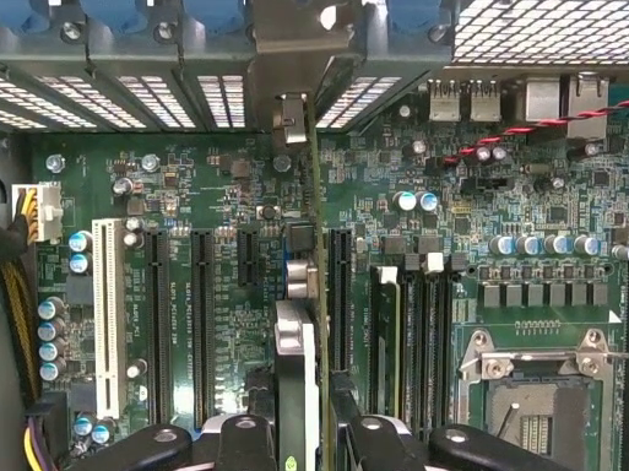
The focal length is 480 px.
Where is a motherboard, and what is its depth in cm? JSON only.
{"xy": [477, 275], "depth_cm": 22.4}
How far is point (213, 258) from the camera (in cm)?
21.8
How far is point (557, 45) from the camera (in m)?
0.163
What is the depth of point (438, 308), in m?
0.221
